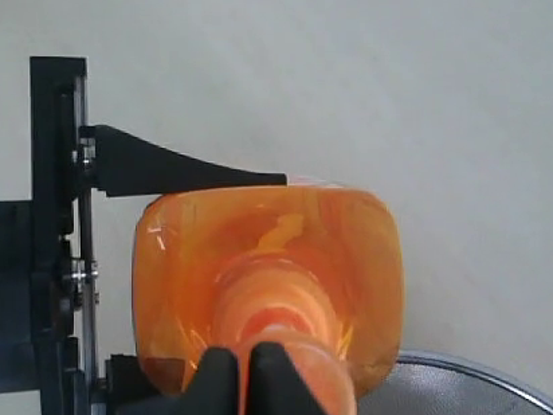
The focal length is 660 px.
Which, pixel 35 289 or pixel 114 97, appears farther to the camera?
pixel 114 97

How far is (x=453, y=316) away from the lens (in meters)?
0.38

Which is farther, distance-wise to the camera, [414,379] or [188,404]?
[414,379]

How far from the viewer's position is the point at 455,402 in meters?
0.29

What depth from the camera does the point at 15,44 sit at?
54.6cm

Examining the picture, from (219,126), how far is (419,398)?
25.2 centimetres

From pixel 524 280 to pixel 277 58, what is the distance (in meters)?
0.24

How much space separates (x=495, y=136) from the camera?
43.9cm

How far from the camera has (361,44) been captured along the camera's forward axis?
0.49 m

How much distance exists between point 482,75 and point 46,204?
0.33m

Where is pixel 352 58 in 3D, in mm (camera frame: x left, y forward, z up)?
(-55, 489, 109)

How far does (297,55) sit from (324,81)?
3.3 centimetres

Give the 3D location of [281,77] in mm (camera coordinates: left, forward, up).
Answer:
(-3, 489, 96)

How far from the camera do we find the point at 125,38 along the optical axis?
0.53 metres

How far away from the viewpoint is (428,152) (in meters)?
0.44

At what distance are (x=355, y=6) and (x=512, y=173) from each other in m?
0.18

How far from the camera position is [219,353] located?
0.364ft

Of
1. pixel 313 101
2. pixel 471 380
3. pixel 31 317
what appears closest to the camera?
pixel 31 317

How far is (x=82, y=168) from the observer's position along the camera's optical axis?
0.827 feet

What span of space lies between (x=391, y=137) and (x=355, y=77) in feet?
0.19

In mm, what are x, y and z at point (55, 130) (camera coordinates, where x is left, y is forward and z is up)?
(85, 254, 30)

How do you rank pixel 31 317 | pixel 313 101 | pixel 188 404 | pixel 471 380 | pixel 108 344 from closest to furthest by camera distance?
pixel 188 404, pixel 31 317, pixel 471 380, pixel 108 344, pixel 313 101
